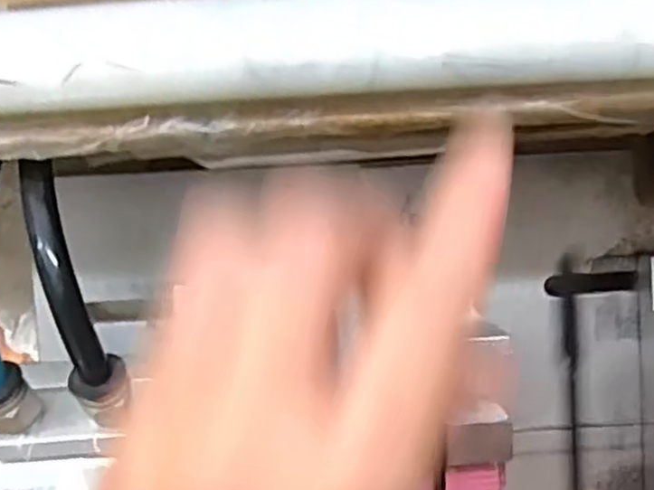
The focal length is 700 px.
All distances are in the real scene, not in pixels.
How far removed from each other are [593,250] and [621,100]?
0.093 meters

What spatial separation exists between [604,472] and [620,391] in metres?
0.032

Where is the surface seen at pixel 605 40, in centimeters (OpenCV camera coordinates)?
(6.5, -4.8, 15.9)

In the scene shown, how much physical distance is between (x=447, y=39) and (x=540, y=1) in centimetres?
2.4

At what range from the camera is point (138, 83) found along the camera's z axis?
16.4cm

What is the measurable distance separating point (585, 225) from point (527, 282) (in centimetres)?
3.0

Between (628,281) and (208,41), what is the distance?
0.567ft

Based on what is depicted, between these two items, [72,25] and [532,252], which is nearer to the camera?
[72,25]

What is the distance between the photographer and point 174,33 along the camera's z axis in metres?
0.168

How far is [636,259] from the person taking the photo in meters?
0.249

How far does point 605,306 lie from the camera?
0.250 metres

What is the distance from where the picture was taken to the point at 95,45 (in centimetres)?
16.7

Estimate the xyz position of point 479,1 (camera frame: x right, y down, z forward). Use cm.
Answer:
(3.6, -5.7, 16.3)

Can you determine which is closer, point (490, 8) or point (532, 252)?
point (490, 8)

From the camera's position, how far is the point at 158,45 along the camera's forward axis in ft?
0.546

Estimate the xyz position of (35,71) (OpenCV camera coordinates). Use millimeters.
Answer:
(-68, -40, 170)

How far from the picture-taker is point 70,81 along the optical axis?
0.551ft

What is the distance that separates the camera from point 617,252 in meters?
0.249

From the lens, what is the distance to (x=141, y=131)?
0.580 ft

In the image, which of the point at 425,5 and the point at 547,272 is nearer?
the point at 425,5

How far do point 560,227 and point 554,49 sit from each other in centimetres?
10.5
